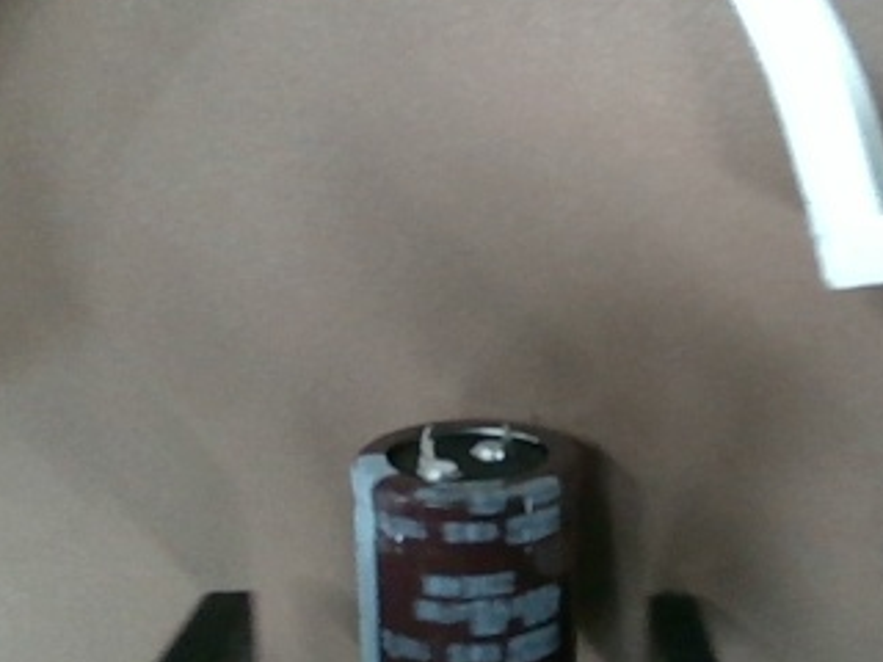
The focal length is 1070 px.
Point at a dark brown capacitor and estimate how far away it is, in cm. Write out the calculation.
Position in the image: (470, 613)
Endpoints: (360, 623), (575, 623)
Apparent span = 575 - 360 = 215 px
Real span ~ 2.8 cm
Distance = focal length * real span / apparent span = 1070 * 2.8 / 215 = 13.9 cm
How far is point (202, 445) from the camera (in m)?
0.171
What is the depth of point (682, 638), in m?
0.144
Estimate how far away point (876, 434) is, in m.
0.143
